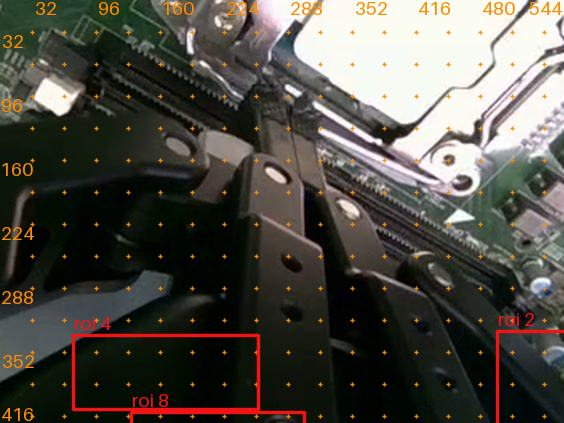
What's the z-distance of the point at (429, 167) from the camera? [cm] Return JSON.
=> {"answer_cm": 17.8}
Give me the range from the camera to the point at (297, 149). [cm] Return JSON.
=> {"answer_cm": 13.7}
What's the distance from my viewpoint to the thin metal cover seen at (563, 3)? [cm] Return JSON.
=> {"answer_cm": 15.2}
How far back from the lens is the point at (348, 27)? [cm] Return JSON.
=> {"answer_cm": 15.0}
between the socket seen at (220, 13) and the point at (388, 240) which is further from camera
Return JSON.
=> {"answer": "point at (388, 240)"}
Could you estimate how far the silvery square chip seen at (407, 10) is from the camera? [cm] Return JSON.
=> {"answer_cm": 14.8}
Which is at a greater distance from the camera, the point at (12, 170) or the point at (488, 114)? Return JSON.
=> {"answer": "point at (488, 114)"}
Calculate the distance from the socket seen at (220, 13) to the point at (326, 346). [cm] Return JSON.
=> {"answer_cm": 9.4}
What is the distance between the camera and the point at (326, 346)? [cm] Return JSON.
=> {"answer_cm": 8.1}
